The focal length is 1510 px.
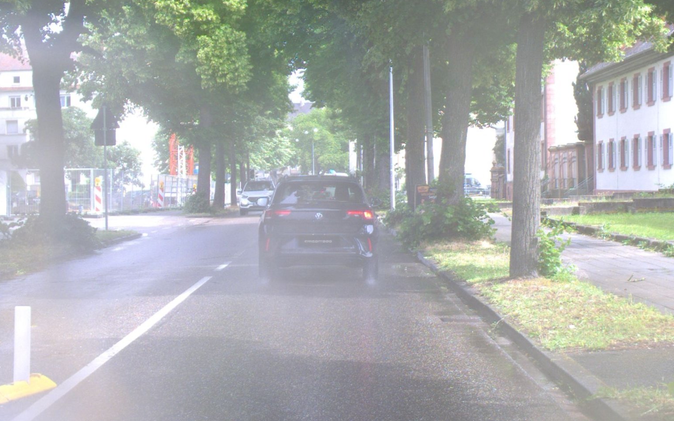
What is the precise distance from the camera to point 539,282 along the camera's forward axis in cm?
1845

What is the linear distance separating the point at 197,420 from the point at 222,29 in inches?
2207

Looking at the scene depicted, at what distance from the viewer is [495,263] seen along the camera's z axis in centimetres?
2258

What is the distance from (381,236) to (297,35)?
54622 millimetres

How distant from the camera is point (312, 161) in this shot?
21195 millimetres

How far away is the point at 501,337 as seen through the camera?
14271mm

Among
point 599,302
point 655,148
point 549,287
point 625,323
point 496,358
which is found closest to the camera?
point 496,358

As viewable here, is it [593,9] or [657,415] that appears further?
[593,9]

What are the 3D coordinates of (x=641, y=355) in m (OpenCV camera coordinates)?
(2.38, 1.13, 11.78)

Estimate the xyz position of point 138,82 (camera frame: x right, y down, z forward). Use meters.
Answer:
(-9.11, -5.81, 69.12)

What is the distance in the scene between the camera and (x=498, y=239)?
29018 millimetres

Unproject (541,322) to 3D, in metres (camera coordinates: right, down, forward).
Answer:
(1.92, 1.04, 14.12)

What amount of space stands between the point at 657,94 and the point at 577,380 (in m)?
61.8

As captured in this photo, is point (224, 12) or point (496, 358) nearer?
point (496, 358)

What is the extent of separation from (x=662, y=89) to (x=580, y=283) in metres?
53.1

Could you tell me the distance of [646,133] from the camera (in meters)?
72.8

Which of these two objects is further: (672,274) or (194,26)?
(194,26)

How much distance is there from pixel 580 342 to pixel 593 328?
105 cm

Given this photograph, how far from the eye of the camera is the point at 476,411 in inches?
383

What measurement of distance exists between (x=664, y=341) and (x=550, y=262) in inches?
270

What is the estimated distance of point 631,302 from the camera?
1545 cm

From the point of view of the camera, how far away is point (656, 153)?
232ft

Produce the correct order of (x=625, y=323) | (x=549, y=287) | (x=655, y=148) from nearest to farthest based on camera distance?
(x=625, y=323) → (x=549, y=287) → (x=655, y=148)
